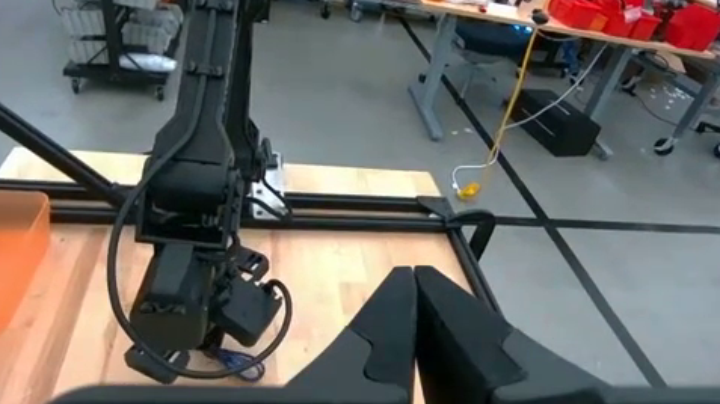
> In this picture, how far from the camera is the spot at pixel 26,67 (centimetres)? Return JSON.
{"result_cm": 255.2}
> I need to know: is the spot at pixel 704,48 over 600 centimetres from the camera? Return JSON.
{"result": false}
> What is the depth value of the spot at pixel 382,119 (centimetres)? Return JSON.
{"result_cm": 289.0}
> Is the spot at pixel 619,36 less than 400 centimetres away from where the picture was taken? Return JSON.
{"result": true}
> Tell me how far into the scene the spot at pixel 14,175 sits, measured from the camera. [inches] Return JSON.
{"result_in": 28.3}
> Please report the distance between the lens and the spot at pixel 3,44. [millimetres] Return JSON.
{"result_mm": 2711}
